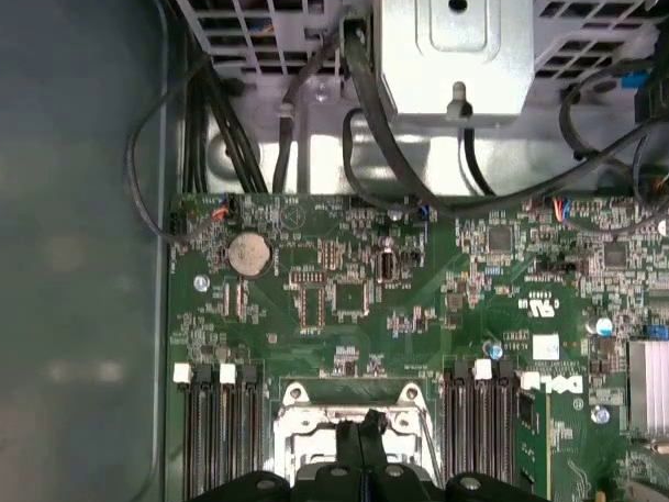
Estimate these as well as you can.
| distance camera to the surface at x=581, y=433 | 21.2 centimetres |
| the surface at x=102, y=318 camera depth | 15.7 centimetres |
| estimated 3D distance, the surface at x=270, y=282 to the surface at x=569, y=81 | 18.9 centimetres |
| direct distance the surface at x=488, y=212–the surface at x=581, y=433 | 11.9 centimetres |
| estimated depth of the surface at x=569, y=81 | 23.1 centimetres |
| the surface at x=182, y=331 distance from the surface at x=102, y=318 | 5.8 centimetres |
| measured depth of the surface at x=270, y=282 | 21.5 centimetres |
| distance from camera to the surface at x=617, y=415 | 21.3 centimetres |
